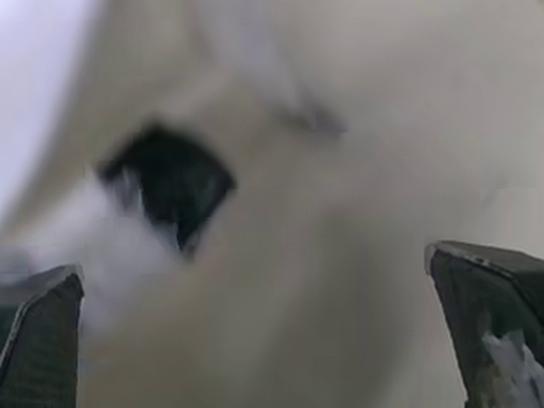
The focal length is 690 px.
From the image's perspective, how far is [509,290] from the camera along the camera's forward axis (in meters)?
0.08

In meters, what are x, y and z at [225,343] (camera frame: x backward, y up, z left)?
(-0.149, -0.031, 0.010)

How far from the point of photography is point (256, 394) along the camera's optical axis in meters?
0.15

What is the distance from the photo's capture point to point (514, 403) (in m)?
0.08

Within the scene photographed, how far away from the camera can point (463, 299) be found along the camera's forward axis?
95 millimetres

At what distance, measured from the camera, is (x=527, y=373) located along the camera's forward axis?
0.08m

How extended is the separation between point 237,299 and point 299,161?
1.55 inches

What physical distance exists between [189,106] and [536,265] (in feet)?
0.35

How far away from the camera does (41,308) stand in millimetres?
84

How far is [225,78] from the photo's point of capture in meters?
0.18

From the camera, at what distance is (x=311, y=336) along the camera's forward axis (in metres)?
0.15

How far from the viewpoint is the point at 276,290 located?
157 mm

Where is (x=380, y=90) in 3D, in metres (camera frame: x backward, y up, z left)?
(-0.186, 0.029, -0.028)

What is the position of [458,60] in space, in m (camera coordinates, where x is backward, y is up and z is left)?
(-0.193, 0.038, -0.050)

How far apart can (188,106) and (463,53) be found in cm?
7.8
